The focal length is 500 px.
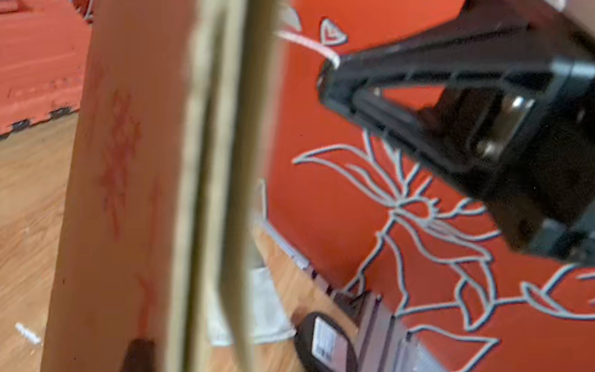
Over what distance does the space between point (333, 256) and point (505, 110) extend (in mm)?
661

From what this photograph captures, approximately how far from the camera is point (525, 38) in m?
0.22

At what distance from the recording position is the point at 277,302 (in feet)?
2.32

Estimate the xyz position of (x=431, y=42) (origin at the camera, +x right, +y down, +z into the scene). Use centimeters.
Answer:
(5.2, -5.6, 21.9)

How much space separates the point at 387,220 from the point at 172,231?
0.75 meters

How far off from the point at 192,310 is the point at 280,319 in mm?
621

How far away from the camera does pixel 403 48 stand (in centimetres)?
21.5

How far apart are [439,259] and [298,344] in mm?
254

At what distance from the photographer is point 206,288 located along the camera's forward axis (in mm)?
87

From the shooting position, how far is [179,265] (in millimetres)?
85

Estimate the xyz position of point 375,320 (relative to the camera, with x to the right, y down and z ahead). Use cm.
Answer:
(9.7, 17.5, 83.9)

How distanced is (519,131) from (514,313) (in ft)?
2.10

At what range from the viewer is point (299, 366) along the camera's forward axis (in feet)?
2.23

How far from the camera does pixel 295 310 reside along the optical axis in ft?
2.40

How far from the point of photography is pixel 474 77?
21.8 centimetres

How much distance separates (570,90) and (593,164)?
1.06 inches

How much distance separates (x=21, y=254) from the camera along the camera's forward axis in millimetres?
487

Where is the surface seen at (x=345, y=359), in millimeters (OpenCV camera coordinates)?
(46, 194, 712)
